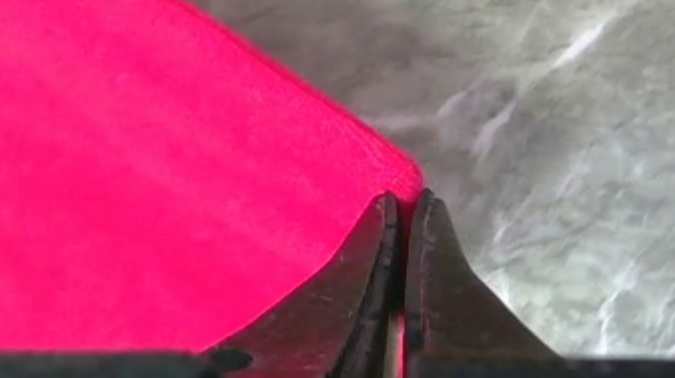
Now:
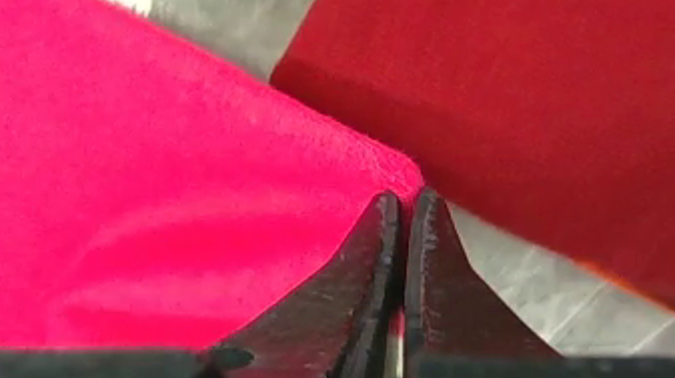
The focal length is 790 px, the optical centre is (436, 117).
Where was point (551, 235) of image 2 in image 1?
out of view
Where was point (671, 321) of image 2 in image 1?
out of view
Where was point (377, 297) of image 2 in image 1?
on the gripper
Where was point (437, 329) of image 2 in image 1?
on the gripper
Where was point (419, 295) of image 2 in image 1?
on the gripper
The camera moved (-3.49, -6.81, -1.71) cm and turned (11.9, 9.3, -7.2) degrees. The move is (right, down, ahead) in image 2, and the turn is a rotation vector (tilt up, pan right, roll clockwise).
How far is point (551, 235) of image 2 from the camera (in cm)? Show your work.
Same point in image 1: out of view, so can't triangulate
Depth ≈ 18.1 cm
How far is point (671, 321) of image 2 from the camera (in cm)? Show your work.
Same point in image 1: out of view, so can't triangulate
Depth ≈ 27.6 cm
